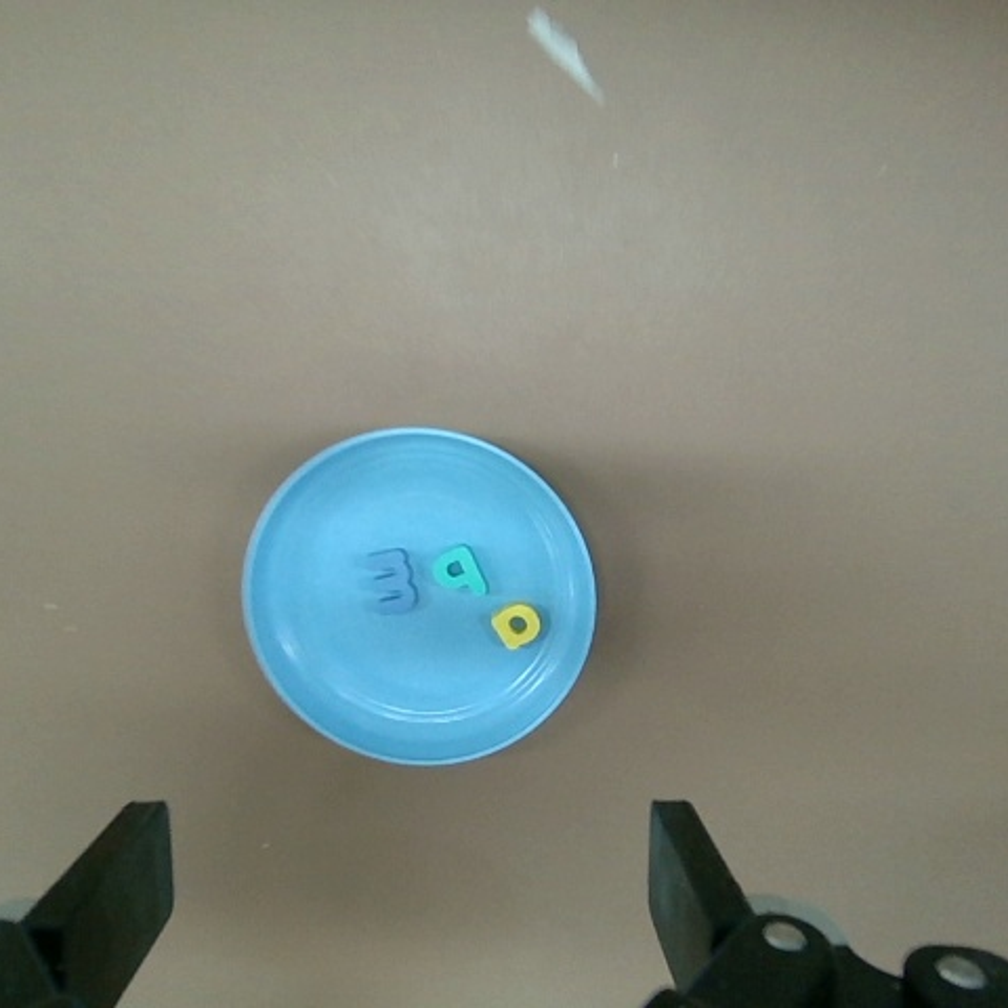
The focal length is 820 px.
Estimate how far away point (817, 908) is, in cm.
51.1
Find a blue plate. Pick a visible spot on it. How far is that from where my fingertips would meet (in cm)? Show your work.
Where the fingertips would meet: at (413, 821), depth: about 16.4 cm
Blue plate: at (423, 599), depth: about 47.0 cm
Forward = object depth - fingertip depth = 47.0 - 16.4 = 30.6 cm
Right of the fingertips: about -1.3 cm
Down from the fingertips: about -1.3 cm
Straight-line distance = sqrt(forward^2 + right^2 + down^2) = sqrt(30.6^2 + (-1.3)^2 + (-1.3)^2) = 30.7 cm
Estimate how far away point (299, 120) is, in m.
0.429
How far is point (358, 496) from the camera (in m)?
0.457
